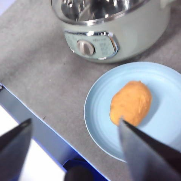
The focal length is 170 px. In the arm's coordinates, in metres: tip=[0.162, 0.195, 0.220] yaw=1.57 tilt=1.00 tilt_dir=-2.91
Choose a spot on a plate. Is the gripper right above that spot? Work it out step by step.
Plate: at (174, 124)
Going straight down, the gripper lands at: (114, 168)
Gap right in the picture ≈ 0.111 m
Gap up in the picture ≈ 0.064 m
Picture right, in the arm's axes = (cos(yaw), sin(yaw)) = (cos(1.57), sin(1.57)) = (0.001, 1.000)
Picture up, in the arm's axes = (-sin(yaw), cos(yaw)) = (-1.000, 0.001)
Move = gap right × picture right + gap up × picture up = 0.111 × (0.001, 1.000) + 0.064 × (-1.000, 0.001) = (-0.064, 0.111) m
New position = tip + move = (0.162, 0.195) + (-0.064, 0.111) = (0.098, 0.306) m
Length of the move = √((-0.064)² + 0.111²) = 0.128 m
Lined up (within 0.02 m)? 0.128 ≥ 0.02, so no
